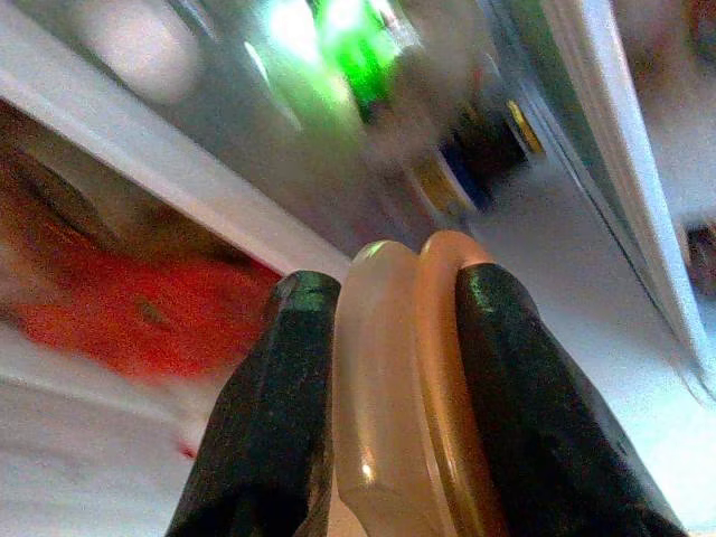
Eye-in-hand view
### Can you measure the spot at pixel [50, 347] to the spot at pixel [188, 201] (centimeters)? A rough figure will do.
About 18 centimeters, straight-line.

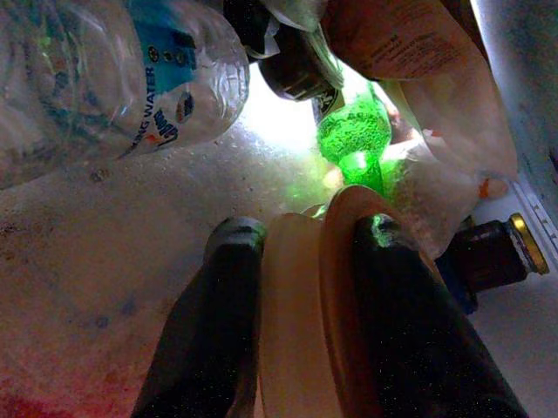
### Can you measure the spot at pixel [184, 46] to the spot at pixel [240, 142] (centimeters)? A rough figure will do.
About 13 centimeters, straight-line.

